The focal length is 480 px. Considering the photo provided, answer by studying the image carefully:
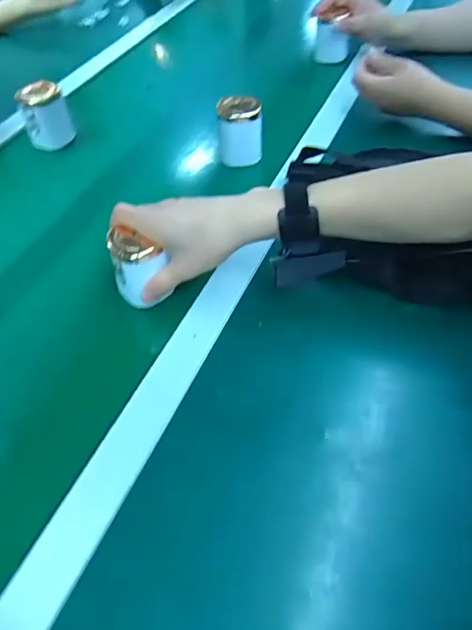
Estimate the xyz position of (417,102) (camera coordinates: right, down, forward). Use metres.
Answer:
(0.247, -0.289, 0.658)

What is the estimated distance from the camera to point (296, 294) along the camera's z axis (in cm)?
48.1

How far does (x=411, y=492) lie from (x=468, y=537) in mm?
51

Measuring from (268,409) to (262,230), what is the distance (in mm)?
162

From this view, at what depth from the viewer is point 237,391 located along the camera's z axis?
44.3 centimetres

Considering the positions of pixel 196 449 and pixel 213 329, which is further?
pixel 213 329

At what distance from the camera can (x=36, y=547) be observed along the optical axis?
0.350 meters

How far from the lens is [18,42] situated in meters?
0.977

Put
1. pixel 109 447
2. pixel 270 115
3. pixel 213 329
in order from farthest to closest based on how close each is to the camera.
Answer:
pixel 270 115 → pixel 213 329 → pixel 109 447

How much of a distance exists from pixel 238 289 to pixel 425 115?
0.407 metres

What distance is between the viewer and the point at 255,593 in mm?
364

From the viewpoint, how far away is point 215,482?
0.410m

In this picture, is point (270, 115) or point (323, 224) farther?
point (270, 115)

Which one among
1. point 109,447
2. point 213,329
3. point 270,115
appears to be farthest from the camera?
point 270,115

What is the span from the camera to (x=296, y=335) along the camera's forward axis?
470 millimetres

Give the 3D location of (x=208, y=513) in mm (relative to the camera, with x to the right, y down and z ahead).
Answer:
(-22, 163, 397)

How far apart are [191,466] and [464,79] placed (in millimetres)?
777

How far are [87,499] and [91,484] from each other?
0.012 metres

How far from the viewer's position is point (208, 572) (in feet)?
1.214

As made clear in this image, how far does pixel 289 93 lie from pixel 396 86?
53.4 centimetres

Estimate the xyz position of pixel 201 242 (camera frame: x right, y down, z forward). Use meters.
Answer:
(-0.031, -0.065, 0.433)

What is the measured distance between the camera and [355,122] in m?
0.727

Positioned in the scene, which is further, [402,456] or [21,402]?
[21,402]
